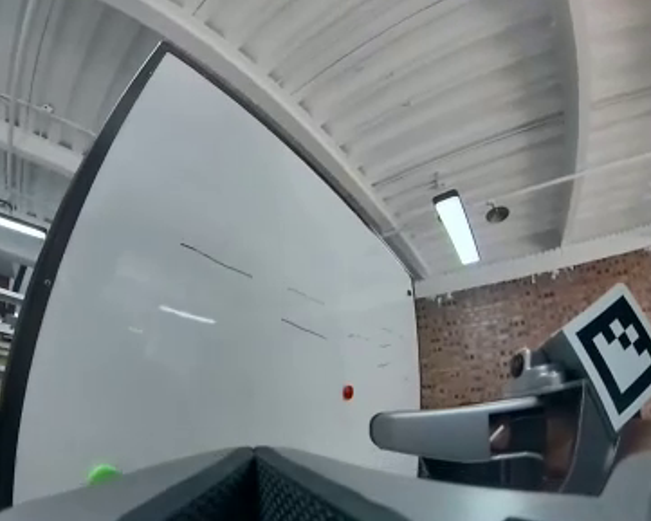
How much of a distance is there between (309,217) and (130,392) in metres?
0.536

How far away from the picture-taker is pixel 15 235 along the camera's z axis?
2.544 m

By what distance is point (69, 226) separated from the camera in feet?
0.698

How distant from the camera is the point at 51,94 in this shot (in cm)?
138.0

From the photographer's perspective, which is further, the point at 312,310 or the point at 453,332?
the point at 453,332

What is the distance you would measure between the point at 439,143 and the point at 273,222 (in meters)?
2.366

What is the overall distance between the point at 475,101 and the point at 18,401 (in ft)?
8.969

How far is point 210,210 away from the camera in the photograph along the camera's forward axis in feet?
1.305

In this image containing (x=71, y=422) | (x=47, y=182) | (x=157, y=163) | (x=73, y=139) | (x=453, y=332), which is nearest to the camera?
(x=71, y=422)

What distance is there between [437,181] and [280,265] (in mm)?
2733

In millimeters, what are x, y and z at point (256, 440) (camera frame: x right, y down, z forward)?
(-92, 269, 340)

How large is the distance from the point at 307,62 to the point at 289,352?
1972 mm

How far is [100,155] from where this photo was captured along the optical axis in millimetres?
263

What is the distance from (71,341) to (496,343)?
4.391 metres

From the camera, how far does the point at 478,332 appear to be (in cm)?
370.3

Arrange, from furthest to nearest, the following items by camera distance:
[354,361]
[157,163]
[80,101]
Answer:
[80,101], [354,361], [157,163]

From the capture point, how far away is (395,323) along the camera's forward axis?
1.033 meters

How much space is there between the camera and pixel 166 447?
226 millimetres

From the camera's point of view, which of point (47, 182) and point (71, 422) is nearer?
point (71, 422)

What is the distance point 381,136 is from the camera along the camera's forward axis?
91.71 inches

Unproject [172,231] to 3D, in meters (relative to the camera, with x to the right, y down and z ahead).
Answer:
(-0.201, -0.045, 0.327)

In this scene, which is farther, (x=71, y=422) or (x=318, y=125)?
(x=318, y=125)

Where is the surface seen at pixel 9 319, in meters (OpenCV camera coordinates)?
(-4.676, 0.696, 2.301)
